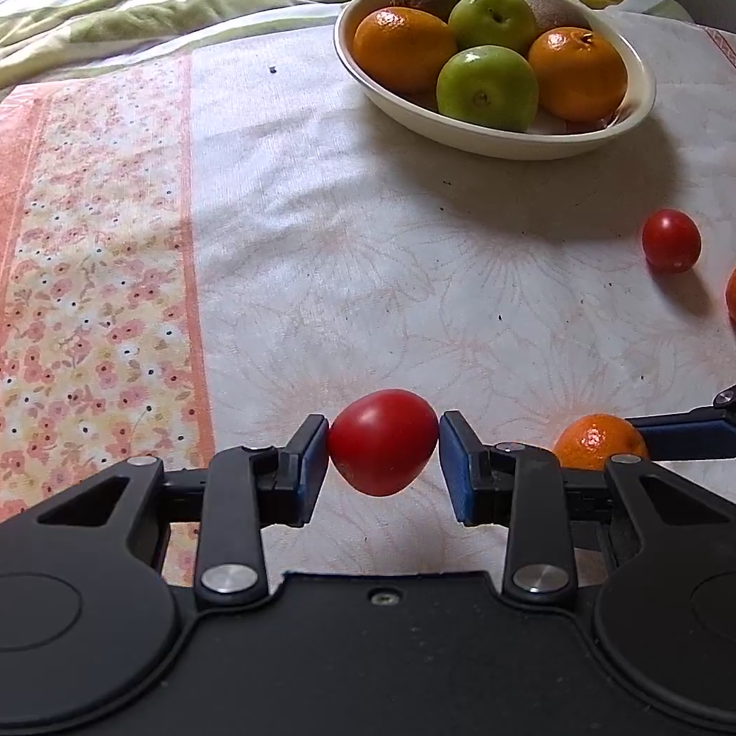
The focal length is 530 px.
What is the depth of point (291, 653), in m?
0.047
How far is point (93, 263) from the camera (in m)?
0.237
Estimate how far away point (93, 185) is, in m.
0.266
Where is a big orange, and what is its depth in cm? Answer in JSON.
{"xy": [403, 47], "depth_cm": 26.2}
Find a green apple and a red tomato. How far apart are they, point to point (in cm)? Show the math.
Green apple: pixel (485, 85), depth ≈ 24.1 cm
Red tomato: pixel (383, 437), depth ≈ 14.8 cm
Offset in the image plane ≈ 15.4 cm
Depth offset = 24.1 - 14.8 = 9.3 cm
Distance = sqrt(offset in the image plane^2 + depth offset^2) = sqrt(15.4^2 + 9.3^2) = 18.0 cm
